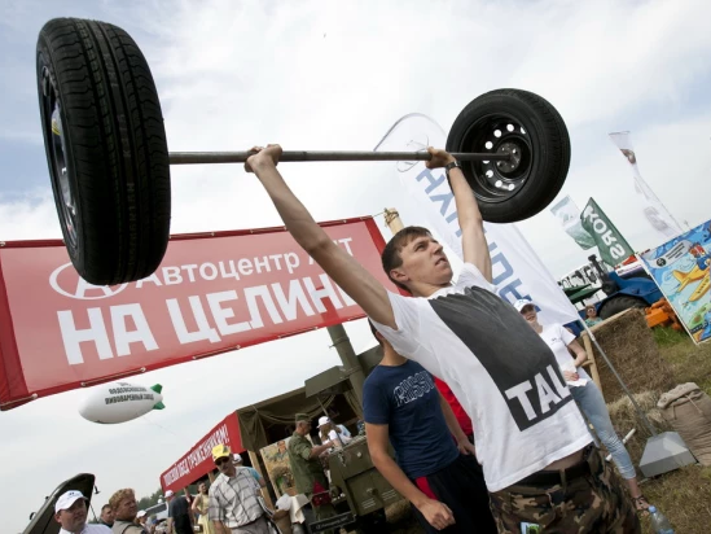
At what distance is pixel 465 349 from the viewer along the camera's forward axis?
1.58 metres

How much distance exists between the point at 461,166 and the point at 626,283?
9.73 metres

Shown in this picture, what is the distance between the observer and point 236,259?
18.1ft

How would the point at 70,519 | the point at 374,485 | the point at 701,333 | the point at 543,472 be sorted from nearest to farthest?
the point at 543,472
the point at 70,519
the point at 374,485
the point at 701,333

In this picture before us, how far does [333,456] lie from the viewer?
5464 millimetres

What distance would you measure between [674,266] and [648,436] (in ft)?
16.2

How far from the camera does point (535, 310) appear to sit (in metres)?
4.60

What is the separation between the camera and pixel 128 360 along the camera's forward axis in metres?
4.56

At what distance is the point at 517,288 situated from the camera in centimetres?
482

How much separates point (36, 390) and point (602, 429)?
4216 mm

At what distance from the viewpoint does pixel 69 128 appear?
1.59 m

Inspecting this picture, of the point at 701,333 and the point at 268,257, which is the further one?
the point at 701,333

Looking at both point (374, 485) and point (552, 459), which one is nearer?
point (552, 459)

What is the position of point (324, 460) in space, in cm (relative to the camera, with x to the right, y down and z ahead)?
(-37, 233, 634)

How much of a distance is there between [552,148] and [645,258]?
7478 mm

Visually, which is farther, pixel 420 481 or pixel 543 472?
pixel 420 481

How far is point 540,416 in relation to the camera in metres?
1.51

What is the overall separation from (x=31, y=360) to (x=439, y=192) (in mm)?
3871

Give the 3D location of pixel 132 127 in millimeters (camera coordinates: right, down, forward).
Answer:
(-693, -433, 1635)

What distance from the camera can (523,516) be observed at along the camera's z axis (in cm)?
149

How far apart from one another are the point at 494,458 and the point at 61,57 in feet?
5.83

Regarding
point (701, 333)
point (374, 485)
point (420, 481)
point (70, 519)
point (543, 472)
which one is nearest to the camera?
point (543, 472)

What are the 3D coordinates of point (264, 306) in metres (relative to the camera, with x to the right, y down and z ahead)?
(-0.93, 0.41, 5.42)
